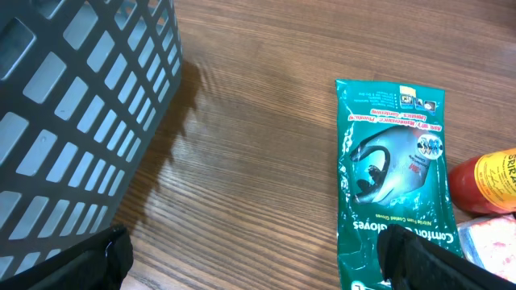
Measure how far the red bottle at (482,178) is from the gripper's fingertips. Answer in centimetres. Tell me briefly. It's 28.2 cm.
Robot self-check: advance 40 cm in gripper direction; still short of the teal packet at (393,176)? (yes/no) no
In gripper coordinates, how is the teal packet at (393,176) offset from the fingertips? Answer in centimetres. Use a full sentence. It's 15.3 cm to the right, 9.0 cm down and 18.1 cm forward in the gripper's frame.
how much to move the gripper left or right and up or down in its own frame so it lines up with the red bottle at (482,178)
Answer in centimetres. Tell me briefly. You'd move 22.7 cm to the right and 7.2 cm down.
